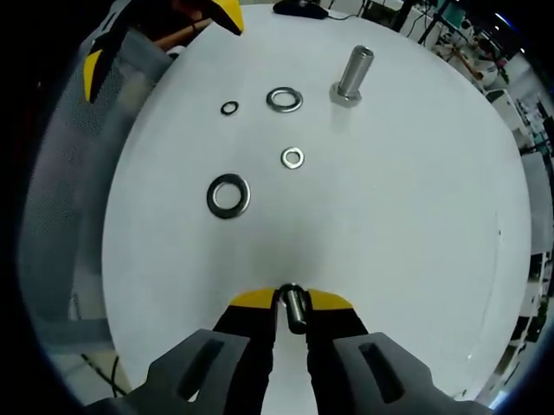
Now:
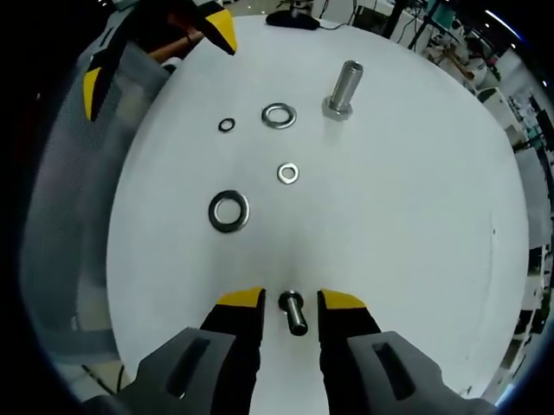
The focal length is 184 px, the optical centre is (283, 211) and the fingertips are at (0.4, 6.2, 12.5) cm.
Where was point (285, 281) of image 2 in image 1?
[286, 272]
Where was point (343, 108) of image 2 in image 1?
[351, 94]
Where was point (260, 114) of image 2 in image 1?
[264, 98]
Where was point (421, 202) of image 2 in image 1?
[429, 196]
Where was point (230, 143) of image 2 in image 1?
[233, 126]
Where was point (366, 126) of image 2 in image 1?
[375, 115]
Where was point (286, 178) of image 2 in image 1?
[290, 163]
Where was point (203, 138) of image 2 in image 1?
[205, 123]
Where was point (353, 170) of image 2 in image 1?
[361, 158]
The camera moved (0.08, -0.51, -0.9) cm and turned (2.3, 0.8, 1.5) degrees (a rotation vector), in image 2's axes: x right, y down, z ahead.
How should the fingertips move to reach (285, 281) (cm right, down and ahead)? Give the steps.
In image 1: (286, 272)
Lens distortion: small
Without the rotation = (286, 272) rotated by (-2.3, -0.8, -1.5) degrees = (285, 280)
Disparity in y = 280 − 281 = -1 px, too small to triangulate
Depth ≈ 14.0 cm
Right of the camera ≈ 0.1 cm
Down from the camera ≈ 5.6 cm
Offset = (right, down, depth) − fingertips = (0.1, 5.6, 14.0) − (0.4, 6.2, 12.5) = (-0.3, -0.6, 1.5) cm
Is that point where the fingertips would close? maybe
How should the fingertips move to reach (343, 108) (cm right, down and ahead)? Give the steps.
In image 1: (351, 94)
Lens distortion: too large to triangulate
Depth ≈ 16.1 cm
Right of the camera ≈ 6.1 cm
Down from the camera ≈ -10.6 cm
Offset = (right, down, depth) − fingertips = (6.1, -10.6, 16.1) − (0.4, 6.2, 12.5) = (5.7, -16.8, 3.6) cm
Is that point where the fingertips would close? no
